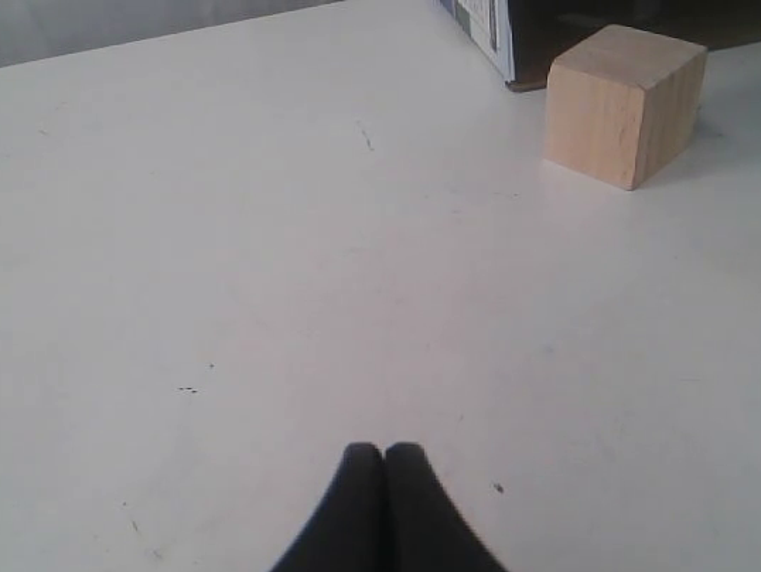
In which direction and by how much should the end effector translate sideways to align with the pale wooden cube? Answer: 145 mm right.
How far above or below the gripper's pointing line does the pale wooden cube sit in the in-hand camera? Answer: 47 mm up.
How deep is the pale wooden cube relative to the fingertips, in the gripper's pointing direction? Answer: 326 mm.
